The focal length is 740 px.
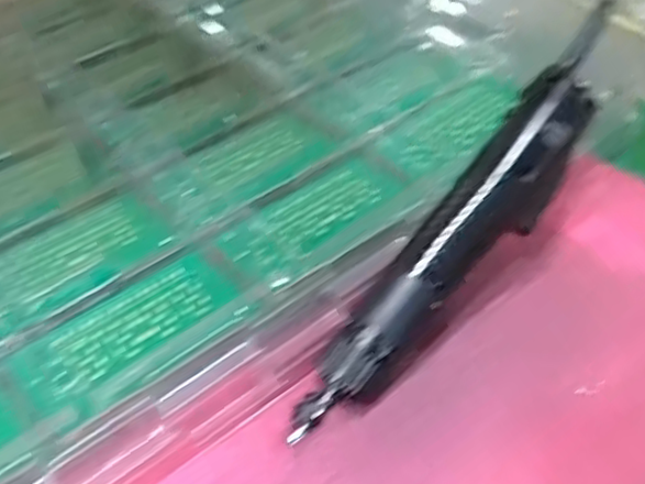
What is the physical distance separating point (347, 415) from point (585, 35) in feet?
0.76

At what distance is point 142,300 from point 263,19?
0.862 feet

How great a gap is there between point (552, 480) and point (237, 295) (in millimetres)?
173

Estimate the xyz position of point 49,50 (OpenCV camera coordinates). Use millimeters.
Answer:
(-198, -139, 546)

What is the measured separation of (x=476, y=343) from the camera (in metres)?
0.38

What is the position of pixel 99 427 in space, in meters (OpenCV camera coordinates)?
(-0.096, 0.079, 0.322)

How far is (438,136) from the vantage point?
0.46 meters

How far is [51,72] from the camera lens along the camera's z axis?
520 millimetres

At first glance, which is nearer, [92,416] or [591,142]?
[92,416]

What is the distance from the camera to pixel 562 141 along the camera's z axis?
0.36 metres

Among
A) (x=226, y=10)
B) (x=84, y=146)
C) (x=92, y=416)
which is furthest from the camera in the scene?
(x=226, y=10)

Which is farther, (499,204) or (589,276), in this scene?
(589,276)

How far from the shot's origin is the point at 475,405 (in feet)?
1.18

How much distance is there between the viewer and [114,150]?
1.525ft

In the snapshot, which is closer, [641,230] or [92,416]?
[92,416]

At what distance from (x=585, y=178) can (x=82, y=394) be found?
1.044 feet

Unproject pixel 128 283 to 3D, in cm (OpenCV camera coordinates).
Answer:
(-10.0, 2.1, 38.7)

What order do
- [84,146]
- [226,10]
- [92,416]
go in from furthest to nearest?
[226,10] > [84,146] > [92,416]

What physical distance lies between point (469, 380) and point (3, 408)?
0.715 feet

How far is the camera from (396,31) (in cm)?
53.7

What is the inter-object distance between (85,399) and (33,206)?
144mm

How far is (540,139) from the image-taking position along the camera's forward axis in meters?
0.36

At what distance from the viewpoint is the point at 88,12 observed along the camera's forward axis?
1.917 feet
